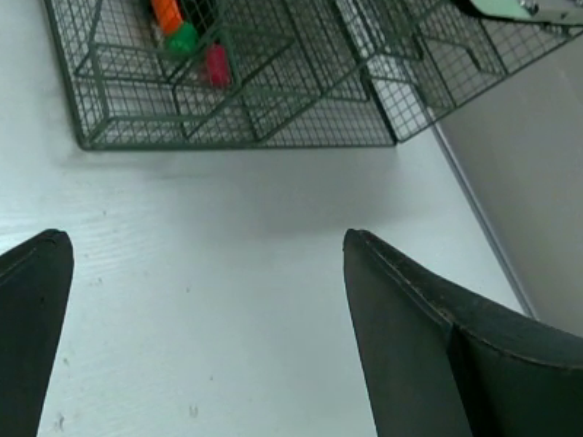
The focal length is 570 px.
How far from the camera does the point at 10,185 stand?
355 millimetres

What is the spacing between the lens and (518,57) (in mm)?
730

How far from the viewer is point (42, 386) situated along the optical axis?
4.91 inches

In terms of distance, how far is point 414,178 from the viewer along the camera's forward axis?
68.2 cm

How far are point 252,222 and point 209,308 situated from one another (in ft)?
0.308

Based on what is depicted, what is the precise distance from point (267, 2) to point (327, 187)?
9.19 inches

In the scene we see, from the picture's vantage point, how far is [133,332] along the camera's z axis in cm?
37.4

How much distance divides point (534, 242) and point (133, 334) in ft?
1.872

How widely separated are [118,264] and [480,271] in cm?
45.3

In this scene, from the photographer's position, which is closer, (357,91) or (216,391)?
(216,391)

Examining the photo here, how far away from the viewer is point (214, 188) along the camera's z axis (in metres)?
0.473

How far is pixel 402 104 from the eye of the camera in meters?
0.737

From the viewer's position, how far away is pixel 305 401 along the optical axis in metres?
0.447

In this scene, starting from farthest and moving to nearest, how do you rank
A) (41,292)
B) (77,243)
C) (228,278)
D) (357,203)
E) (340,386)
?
(357,203) → (340,386) → (228,278) → (77,243) → (41,292)

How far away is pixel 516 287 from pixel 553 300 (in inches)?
2.26

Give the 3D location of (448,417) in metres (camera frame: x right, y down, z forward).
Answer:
(0.022, 0.028, 0.086)

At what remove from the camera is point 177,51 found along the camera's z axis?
1.588 ft

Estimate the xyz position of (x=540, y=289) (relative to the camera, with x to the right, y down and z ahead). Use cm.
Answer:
(31.4, 8.8, 77.0)

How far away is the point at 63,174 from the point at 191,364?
0.524 ft

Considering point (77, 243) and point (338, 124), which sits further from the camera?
point (338, 124)

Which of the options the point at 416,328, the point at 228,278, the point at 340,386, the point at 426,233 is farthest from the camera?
the point at 426,233

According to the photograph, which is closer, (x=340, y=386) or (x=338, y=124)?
(x=340, y=386)

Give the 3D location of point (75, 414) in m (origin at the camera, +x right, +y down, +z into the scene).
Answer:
(-0.127, 0.115, 0.330)
